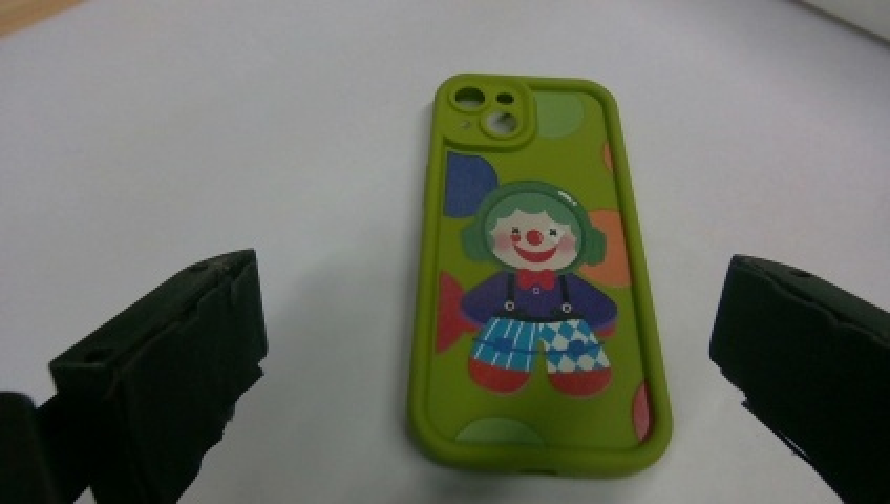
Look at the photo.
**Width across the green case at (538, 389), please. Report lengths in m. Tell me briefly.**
Roughly 0.075 meters.

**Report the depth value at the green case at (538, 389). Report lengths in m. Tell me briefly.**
Looks like 0.133 meters.

